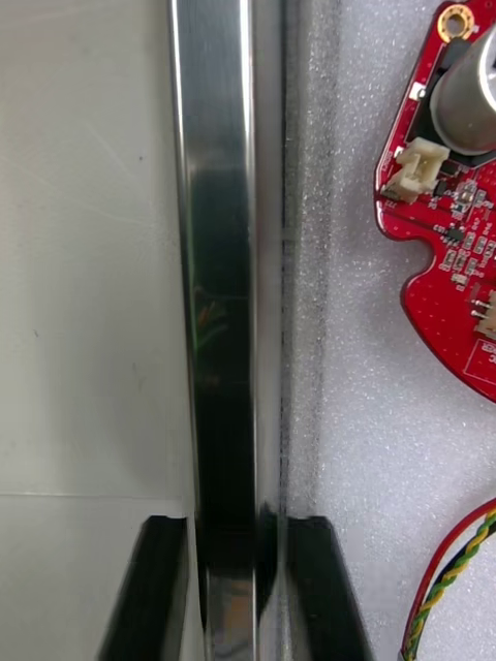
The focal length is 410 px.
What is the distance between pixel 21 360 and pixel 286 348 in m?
0.067

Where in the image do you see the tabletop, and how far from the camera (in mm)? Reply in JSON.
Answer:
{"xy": [84, 257], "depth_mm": 94}

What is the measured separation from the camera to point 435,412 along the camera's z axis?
96 millimetres

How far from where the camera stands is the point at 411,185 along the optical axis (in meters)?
0.066

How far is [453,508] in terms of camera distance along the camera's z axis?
104 millimetres

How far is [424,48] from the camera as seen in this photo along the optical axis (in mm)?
68

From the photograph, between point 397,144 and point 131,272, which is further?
point 131,272

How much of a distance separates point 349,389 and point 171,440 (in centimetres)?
4.8

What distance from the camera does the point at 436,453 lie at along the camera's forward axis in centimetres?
10.0

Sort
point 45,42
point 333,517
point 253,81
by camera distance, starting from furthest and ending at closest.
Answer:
point 333,517 → point 45,42 → point 253,81

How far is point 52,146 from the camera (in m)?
0.087

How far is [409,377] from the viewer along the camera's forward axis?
0.308 feet

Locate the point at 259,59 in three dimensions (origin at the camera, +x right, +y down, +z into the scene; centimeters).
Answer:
(0.3, -3.8, 5.6)

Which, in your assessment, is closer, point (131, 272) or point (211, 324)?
point (211, 324)

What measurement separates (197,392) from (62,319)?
47mm

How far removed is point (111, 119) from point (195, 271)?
47 millimetres

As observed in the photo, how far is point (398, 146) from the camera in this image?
70 millimetres

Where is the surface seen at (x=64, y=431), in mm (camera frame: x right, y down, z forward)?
(-47, 27, 109)
